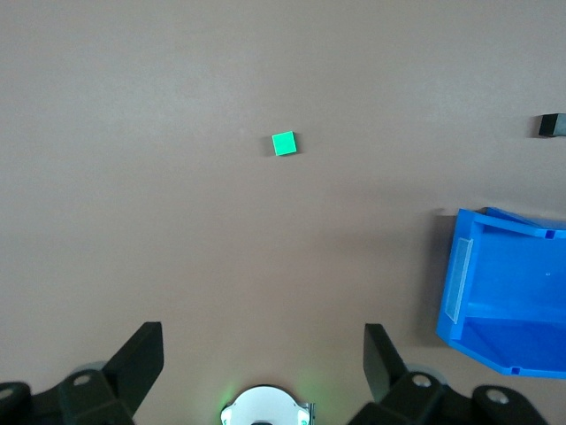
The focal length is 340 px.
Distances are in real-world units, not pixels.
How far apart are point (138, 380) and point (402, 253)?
58.1 centimetres

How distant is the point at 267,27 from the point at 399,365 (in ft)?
1.88

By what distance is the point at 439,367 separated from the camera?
69.0 centimetres

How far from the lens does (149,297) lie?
0.67m

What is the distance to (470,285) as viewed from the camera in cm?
57.4

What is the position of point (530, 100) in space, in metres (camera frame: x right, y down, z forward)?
(0.413, -0.195, 0.574)

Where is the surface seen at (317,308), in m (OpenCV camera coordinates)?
(0.063, 0.180, 0.667)

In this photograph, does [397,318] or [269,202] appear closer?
[269,202]

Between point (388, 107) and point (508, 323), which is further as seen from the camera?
point (508, 323)

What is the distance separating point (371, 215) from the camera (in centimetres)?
62.5

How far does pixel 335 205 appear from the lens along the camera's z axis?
2.041 feet

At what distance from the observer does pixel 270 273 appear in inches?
25.72

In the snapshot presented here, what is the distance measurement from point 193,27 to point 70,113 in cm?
26.3

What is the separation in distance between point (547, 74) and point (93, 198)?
2.682 feet

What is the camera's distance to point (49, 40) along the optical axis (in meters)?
0.57

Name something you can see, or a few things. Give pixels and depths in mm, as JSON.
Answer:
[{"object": "green cube", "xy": [284, 142], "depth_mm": 577}]

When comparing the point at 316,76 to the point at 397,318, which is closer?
the point at 316,76

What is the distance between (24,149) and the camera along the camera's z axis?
24.02 inches
